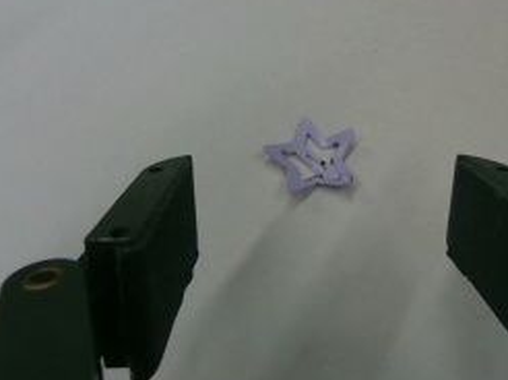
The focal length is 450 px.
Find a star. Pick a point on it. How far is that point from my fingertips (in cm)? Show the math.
Where the fingertips would meet: pixel (325, 184), depth ≈ 11.4 cm
Star: pixel (314, 157), depth ≈ 14.6 cm
Ahead = object depth - fingertip depth = 14.6 - 11.4 = 3.2 cm
Right of the fingertips ≈ -0.1 cm
Down from the fingertips ≈ -0.7 cm
Total distance = sqrt(ahead^2 + right^2 + down^2) = sqrt(3.2^2 + (-0.1)^2 + (-0.7)^2) = 3.3 cm
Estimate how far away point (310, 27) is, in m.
0.179
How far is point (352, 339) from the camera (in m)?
0.116
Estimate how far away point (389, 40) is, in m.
0.172
